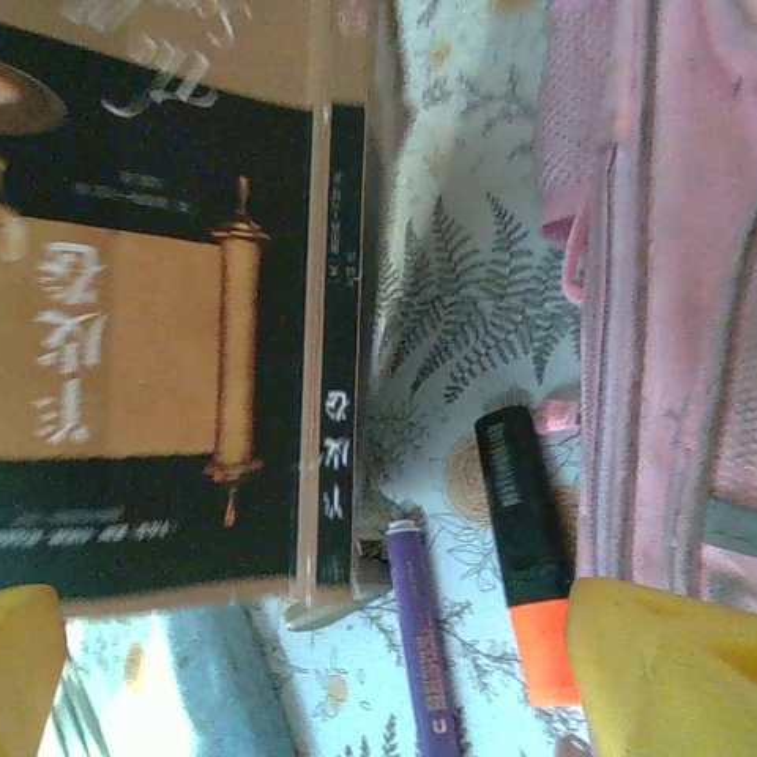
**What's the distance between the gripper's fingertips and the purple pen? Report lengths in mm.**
approx. 181mm

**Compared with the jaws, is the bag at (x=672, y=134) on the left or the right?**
right

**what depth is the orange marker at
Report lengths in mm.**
approx. 215mm

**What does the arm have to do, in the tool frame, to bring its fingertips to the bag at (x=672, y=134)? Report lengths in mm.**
right 91mm, up 62mm, forward 94mm

